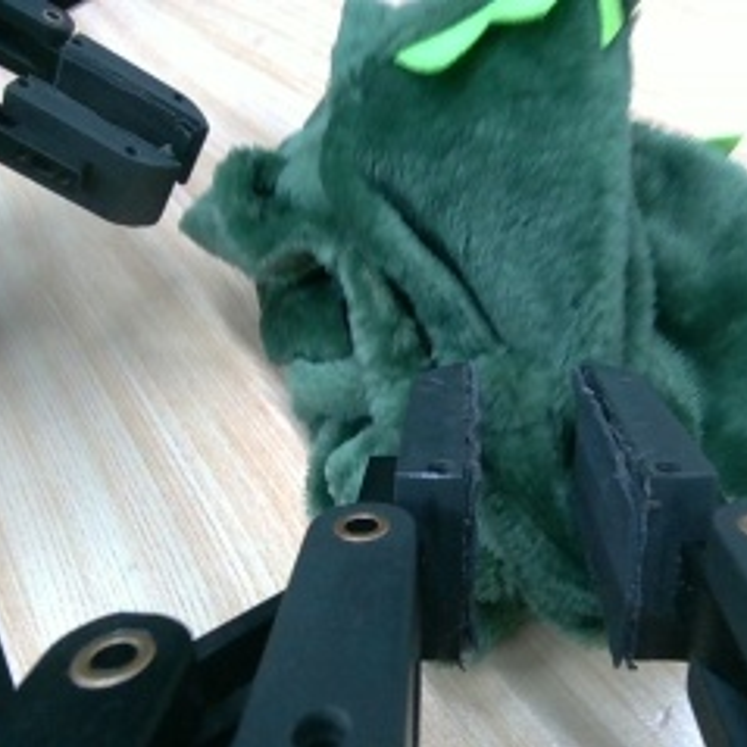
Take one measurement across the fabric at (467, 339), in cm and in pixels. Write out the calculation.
True size ~ 11.0 cm
Opposite edges: (310, 484), (688, 137)
Apparent size = sqrt((688 - 310)**2 + (484 - 137)**2) = 513 px
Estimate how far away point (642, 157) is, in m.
0.140
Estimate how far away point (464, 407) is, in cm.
8.7
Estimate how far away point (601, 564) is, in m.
0.082
